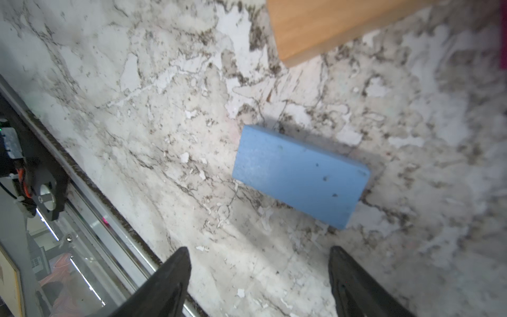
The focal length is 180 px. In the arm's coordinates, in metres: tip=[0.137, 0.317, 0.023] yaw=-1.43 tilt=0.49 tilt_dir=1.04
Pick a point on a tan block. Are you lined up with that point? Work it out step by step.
Tan block: pixel (315, 27)
Spot straight below the gripper: (268, 237)
Offset right in the image ≈ 0.024 m
Offset up in the image ≈ 0.103 m
Image right, in the arm's axes = (cos(yaw), sin(yaw)) = (cos(-1.43), sin(-1.43)) = (0.140, -0.990)
Image up, in the arm's axes = (-sin(yaw), cos(yaw)) = (0.990, 0.140)
Move = offset right · image right + offset up · image up = 0.024 · (0.140, -0.990) + 0.103 · (0.990, 0.140) = (0.105, -0.009) m
Goal = tip + move = (0.137, 0.317) + (0.105, -0.009) = (0.242, 0.308) m
Distance to move = √(0.105² + (-0.009)²) = 0.105 m
Lined up (within 0.02 m)? 0.105 ≥ 0.02, so no
